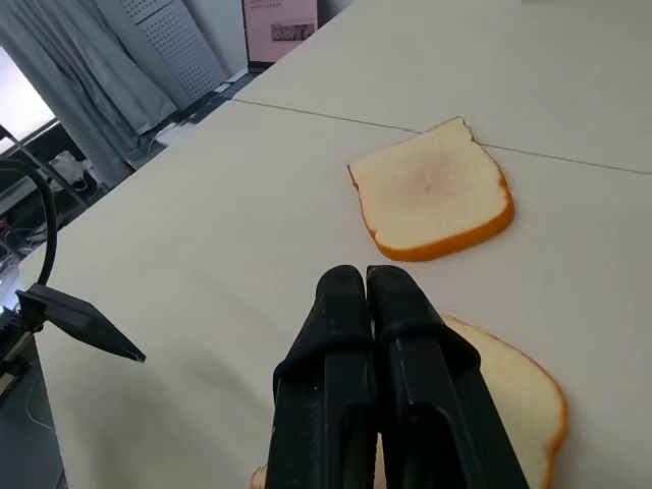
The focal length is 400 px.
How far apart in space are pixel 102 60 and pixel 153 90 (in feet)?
0.529

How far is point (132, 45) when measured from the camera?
1.264 m

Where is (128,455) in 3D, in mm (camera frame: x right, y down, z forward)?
(-129, 141, 264)

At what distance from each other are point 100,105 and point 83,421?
1230 mm

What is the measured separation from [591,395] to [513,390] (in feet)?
0.111

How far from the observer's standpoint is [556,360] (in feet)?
0.660

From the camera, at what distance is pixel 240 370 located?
0.275 meters

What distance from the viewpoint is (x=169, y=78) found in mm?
1359

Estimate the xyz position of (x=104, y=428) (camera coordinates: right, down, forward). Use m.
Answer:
(-0.160, 0.135, 0.289)

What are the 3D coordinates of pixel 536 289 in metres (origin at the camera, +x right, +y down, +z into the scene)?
(0.125, 0.026, 0.231)

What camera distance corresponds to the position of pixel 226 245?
38.3 centimetres

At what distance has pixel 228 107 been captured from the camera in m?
0.641

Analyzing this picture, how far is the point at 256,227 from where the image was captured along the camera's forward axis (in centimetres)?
38.3

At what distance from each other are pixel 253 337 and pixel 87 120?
4.163 feet

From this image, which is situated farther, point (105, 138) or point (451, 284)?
point (105, 138)

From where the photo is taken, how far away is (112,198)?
1.904 feet

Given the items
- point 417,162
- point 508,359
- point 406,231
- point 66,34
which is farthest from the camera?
point 66,34

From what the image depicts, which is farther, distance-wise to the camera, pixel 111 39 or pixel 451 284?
pixel 111 39

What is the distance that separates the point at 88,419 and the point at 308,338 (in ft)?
1.039

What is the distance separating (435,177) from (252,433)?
0.736 feet

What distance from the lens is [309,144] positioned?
1.488 ft

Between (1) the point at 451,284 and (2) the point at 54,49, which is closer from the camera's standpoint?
(1) the point at 451,284

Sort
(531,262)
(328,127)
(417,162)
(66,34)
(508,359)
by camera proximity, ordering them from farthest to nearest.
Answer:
(66,34), (328,127), (417,162), (531,262), (508,359)
